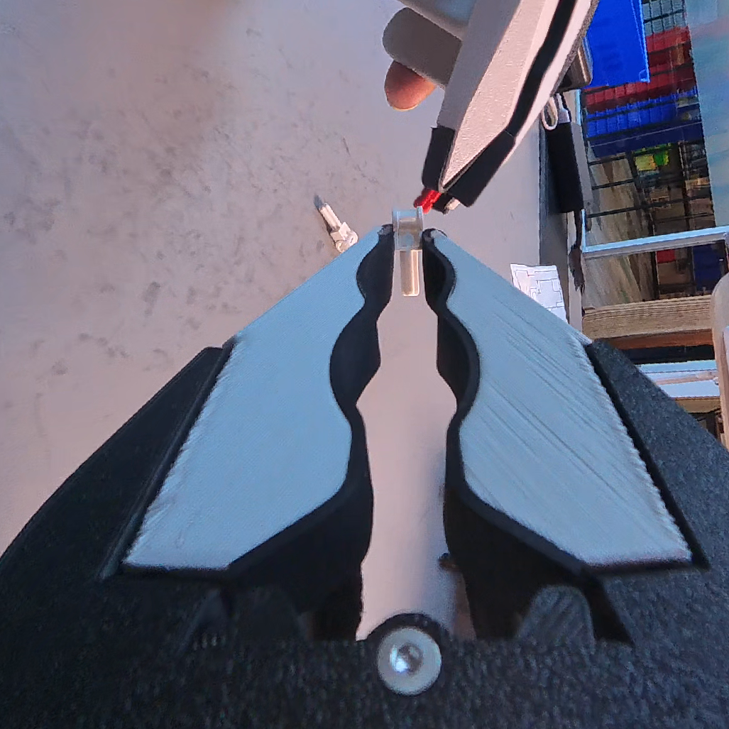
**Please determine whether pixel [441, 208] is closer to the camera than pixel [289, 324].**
no

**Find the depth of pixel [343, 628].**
0.236 metres

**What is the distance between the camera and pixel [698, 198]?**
4.199 metres

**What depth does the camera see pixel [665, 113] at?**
4.349 metres

